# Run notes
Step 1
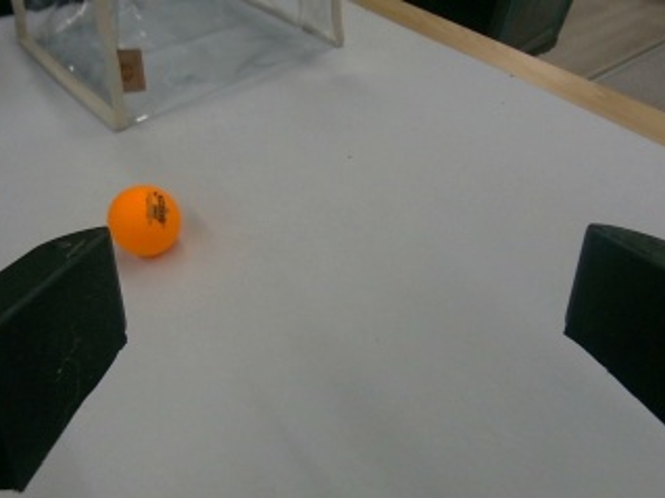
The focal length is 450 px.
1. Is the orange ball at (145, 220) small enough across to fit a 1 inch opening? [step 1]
No.
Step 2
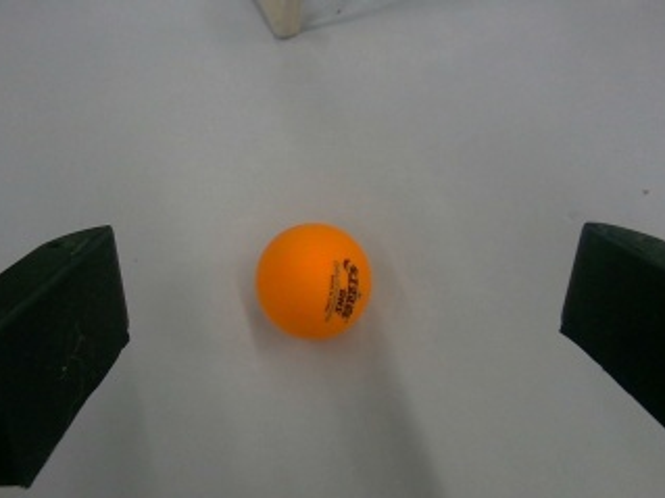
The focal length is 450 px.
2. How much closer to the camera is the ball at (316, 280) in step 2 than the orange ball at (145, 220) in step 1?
4.0 inches.
